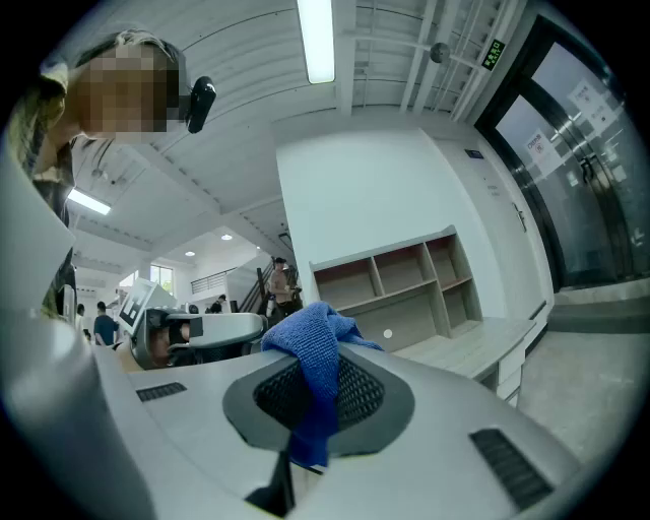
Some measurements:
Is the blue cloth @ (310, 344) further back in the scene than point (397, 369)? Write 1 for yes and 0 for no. 1
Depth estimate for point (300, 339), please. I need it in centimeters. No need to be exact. Approx. 9 cm
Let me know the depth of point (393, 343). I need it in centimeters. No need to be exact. Approx. 77 cm
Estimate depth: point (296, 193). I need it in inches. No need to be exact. Approx. 40 in
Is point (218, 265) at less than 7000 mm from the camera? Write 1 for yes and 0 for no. 1
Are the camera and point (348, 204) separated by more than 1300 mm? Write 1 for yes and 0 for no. 0
